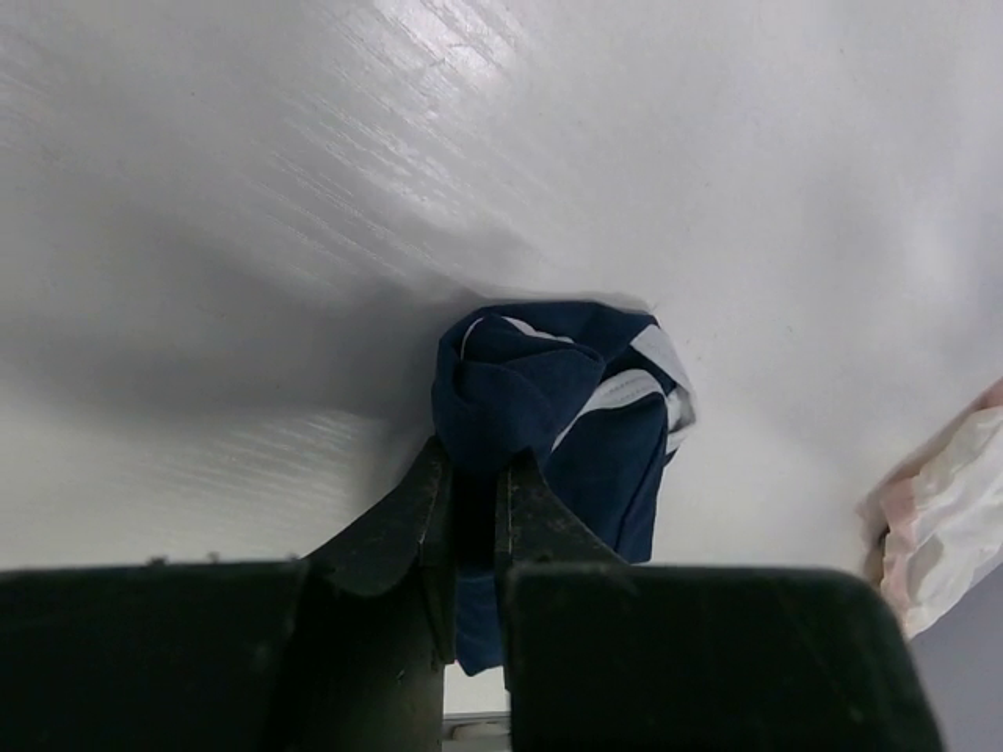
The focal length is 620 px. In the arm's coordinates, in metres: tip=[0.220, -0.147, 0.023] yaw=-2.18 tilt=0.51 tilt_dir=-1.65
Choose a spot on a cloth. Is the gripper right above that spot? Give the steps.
Cloth: pixel (580, 384)
Spot straight below the gripper: (454, 410)
Gap right in the picture ≈ 0.022 m
Gap up in the picture ≈ 0.018 m
Picture right, in the arm's axes = (cos(yaw), sin(yaw)) = (cos(-2.18), sin(-2.18)) = (-0.572, -0.820)
Picture up, in the arm's axes = (-sin(yaw), cos(yaw)) = (0.820, -0.572)
Move = gap right × picture right + gap up × picture up = 0.022 × (-0.572, -0.820) + 0.018 × (0.820, -0.572) = (0.002, -0.028) m
New position = tip + move = (0.220, -0.147) + (0.002, -0.028) = (0.222, -0.175) m
Distance to move = √(0.002² + (-0.028)²) = 0.028 m
Lined up (within 0.02 m)? 0.028 ≥ 0.02, so no
